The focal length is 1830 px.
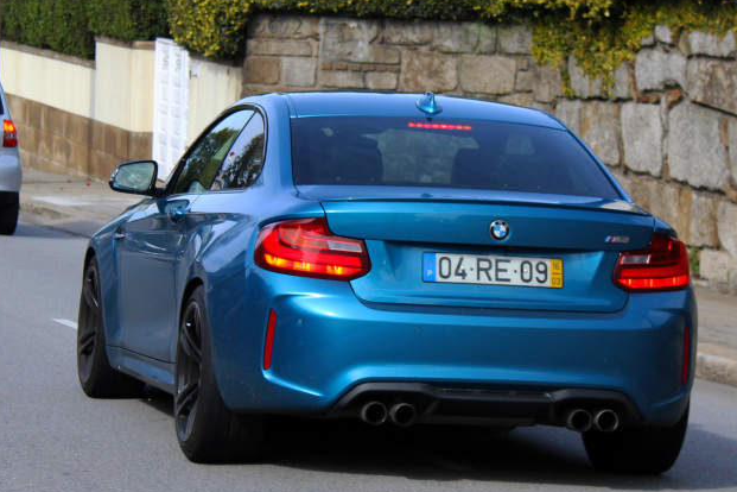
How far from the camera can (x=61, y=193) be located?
25.5 m

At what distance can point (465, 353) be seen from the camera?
662 cm

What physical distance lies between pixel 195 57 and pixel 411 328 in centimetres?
1594

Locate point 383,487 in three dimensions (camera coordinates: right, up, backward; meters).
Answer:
(0.06, -0.92, -7.01)

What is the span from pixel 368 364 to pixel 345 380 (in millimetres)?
101

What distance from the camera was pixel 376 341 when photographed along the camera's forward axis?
657 cm

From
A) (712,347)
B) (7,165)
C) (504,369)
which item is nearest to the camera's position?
(504,369)

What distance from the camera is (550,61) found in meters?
17.8

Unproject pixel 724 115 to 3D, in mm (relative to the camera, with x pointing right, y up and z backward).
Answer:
(2863, 1046, -14742)

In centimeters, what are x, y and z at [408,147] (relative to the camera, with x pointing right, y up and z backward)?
(16, 39, -735)

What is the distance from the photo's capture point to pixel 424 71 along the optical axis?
19.3 m

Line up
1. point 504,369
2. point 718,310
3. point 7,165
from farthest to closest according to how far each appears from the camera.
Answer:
point 7,165 → point 718,310 → point 504,369

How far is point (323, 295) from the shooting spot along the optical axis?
661 centimetres

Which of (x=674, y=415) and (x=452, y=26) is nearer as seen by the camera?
(x=674, y=415)

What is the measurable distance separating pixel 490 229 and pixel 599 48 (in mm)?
10209

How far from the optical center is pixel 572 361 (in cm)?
673

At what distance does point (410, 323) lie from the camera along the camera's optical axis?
6.59m

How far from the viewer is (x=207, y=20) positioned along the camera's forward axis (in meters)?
20.0

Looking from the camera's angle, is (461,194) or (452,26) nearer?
(461,194)

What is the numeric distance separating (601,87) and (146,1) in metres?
10.4

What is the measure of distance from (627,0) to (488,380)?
981 cm

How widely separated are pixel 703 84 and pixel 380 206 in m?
8.78

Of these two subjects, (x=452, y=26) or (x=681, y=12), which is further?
(x=452, y=26)
